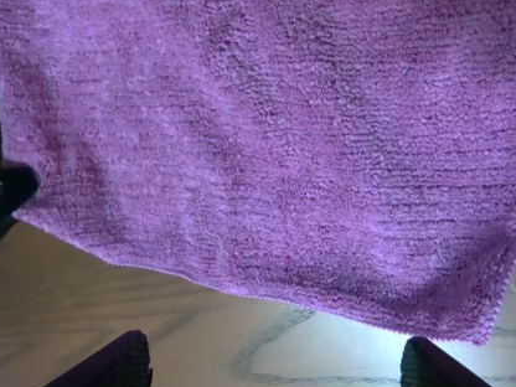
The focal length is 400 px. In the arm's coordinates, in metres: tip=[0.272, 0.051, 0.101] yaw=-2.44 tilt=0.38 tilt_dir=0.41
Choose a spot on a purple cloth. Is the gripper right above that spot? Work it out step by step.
Purple cloth: at (279, 145)
Spot straight below the gripper: (356, 226)
Offset right in the image ≈ -0.038 m
Offset up in the image ≈ 0.035 m
Image right, in the arm's axes = (cos(yaw), sin(yaw)) = (cos(-2.44), sin(-2.44)) = (-0.764, -0.645)
Image up, in the arm's axes = (-sin(yaw), cos(yaw)) = (0.645, -0.764)
Move = offset right * image right + offset up * image up = -0.038 * (-0.764, -0.645) + 0.035 * (0.645, -0.764) = (0.052, -0.002) m
Goal = tip + move = (0.272, 0.051) + (0.052, -0.002) = (0.324, 0.049) m
Distance to move = sqrt(0.052^2 + (-0.002)^2) = 0.052 m
Lined up (within 0.02 m)? 0.052 >= 0.02, so no
